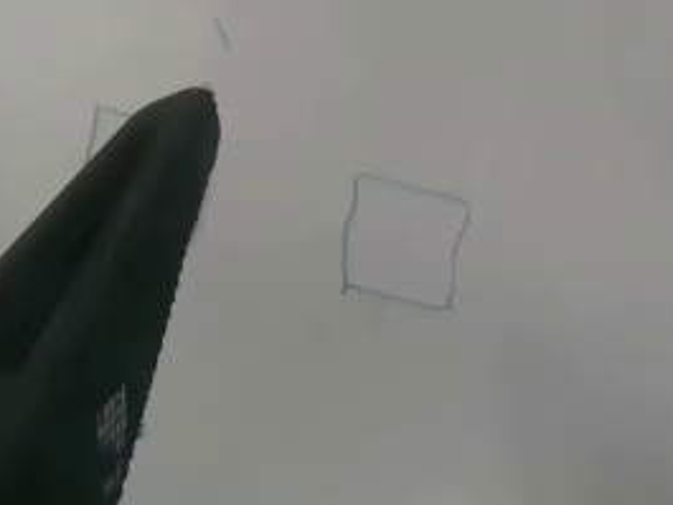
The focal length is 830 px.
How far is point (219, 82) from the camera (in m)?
0.345
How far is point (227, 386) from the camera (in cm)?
33.8
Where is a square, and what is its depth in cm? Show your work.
Pixel: (407, 222)
Opposite edges: (392, 299), (413, 186)
Size in the image = √((413 - 392)² + (299 - 186)²) = 115 px
Actual size ≈ 4.8 cm
Depth = focal length × actual size / size in the image = 830 × 4.8 / 115 = 34.6 cm
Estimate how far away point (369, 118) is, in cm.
35.0
